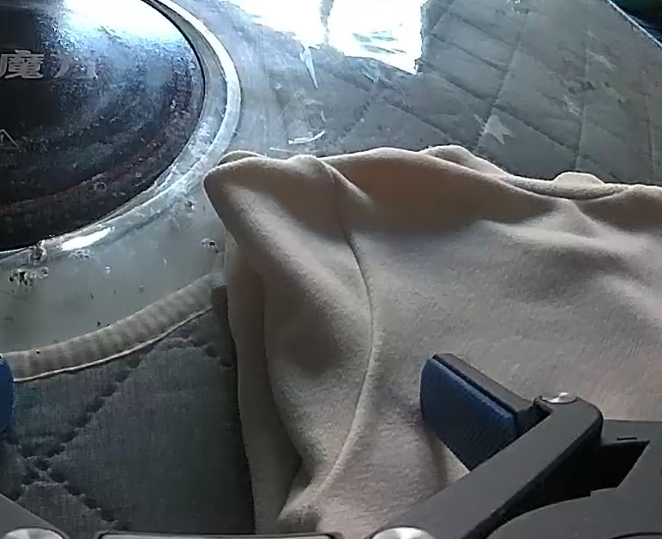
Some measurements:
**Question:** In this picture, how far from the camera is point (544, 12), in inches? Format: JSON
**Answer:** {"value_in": 19.5}

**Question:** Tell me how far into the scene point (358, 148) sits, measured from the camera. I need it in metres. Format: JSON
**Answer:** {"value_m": 0.269}

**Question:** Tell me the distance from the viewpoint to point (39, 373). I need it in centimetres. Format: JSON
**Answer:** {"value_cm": 15.6}

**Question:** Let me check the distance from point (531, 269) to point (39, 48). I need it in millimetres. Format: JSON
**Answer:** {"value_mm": 230}

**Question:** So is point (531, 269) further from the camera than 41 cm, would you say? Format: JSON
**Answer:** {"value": false}

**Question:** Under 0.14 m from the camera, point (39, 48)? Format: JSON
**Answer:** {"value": false}

